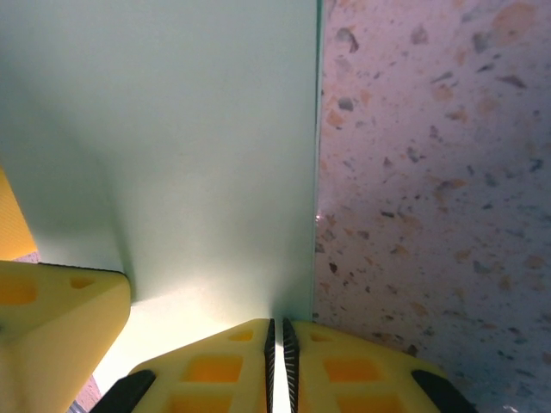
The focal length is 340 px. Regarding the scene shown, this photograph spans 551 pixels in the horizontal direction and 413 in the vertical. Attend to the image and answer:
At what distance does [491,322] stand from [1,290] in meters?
0.091

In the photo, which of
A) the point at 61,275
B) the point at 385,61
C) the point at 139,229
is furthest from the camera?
the point at 139,229

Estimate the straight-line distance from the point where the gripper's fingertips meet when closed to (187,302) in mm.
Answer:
30

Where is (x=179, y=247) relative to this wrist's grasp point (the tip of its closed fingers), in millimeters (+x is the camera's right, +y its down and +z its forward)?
(-28, -24, 0)

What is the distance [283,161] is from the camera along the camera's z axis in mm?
72

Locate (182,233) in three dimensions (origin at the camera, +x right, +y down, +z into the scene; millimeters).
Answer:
(-25, 6, 91)

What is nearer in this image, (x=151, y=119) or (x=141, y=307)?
(x=151, y=119)

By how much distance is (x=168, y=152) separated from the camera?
8.2cm

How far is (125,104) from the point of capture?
0.263 feet

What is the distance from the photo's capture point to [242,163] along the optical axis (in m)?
0.076

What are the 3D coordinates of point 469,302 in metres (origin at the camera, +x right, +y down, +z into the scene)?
(0.035, 0.017, 0.061)

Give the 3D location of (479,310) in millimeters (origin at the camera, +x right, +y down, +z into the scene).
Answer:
(37, 18, 61)

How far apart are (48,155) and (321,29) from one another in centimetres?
7.8

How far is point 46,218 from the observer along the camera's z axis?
0.099 meters

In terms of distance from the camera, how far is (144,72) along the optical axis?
0.245ft

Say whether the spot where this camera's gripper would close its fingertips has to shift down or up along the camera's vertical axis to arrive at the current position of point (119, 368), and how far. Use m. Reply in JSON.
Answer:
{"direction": "down", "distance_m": 0.023}

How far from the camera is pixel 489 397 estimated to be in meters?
0.066

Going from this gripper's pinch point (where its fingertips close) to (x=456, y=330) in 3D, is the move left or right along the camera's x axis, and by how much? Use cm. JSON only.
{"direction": "right", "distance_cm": 3.3}

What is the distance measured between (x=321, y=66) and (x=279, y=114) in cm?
1.3

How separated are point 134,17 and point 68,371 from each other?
75 mm

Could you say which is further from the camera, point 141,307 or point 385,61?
point 141,307

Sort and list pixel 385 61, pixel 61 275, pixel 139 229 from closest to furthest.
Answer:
pixel 385 61 < pixel 61 275 < pixel 139 229

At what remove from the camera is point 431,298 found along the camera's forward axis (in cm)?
6.5

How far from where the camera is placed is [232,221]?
3.30 inches

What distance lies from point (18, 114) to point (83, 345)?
61mm

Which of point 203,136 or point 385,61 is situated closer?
point 385,61

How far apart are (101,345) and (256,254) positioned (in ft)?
0.142
